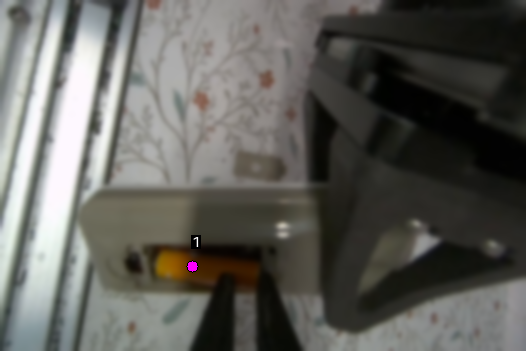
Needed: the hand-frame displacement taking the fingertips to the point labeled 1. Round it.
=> left 2 cm, then up 1 cm, then forward 0 cm
